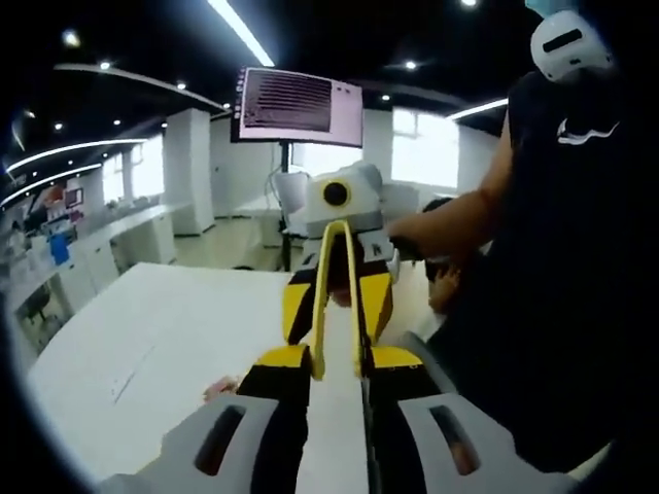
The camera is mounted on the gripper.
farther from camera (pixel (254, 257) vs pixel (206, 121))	pixel (206, 121)
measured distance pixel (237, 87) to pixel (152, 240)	2.63 metres
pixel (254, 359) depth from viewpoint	0.46 metres
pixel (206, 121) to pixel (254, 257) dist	3.31 metres
